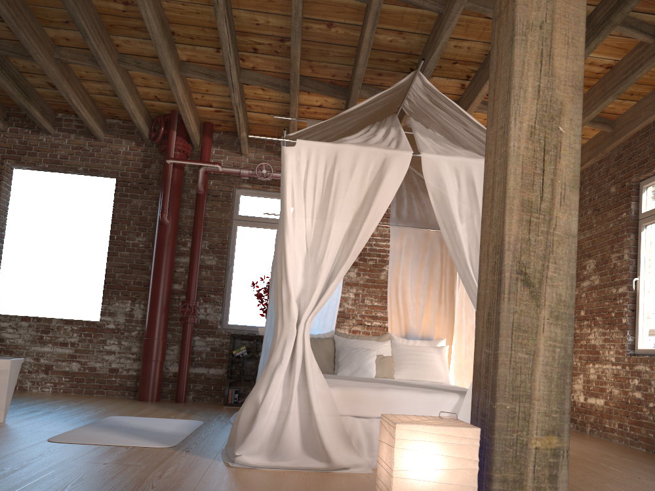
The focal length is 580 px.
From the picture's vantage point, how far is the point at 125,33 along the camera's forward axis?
18.3ft

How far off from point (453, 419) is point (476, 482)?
302mm

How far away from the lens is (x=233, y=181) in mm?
7425

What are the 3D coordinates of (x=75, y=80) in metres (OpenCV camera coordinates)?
(-2.65, -1.72, 6.42)

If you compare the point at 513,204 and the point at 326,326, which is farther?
the point at 326,326

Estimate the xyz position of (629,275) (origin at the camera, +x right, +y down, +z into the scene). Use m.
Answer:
(3.09, 0.30, 5.74)

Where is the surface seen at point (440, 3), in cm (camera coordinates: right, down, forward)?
(87, -186, 462)

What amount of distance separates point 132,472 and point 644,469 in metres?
3.65

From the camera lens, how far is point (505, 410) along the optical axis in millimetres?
2001

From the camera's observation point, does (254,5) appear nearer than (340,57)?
Yes

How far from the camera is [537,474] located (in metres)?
1.97

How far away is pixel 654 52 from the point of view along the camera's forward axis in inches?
185

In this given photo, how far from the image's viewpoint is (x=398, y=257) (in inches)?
240

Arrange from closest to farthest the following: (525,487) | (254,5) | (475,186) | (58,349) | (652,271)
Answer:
(525,487) → (475,186) → (254,5) → (652,271) → (58,349)

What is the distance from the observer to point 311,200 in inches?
152

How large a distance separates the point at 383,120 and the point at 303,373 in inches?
82.5

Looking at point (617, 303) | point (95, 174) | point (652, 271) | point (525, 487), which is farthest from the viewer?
point (95, 174)

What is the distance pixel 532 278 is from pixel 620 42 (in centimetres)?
386

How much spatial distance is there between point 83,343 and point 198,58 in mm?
3567

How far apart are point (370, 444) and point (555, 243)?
209 centimetres

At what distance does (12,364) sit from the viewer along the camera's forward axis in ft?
15.3

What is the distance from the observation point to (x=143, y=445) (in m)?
3.86

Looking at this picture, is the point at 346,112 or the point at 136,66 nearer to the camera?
the point at 346,112
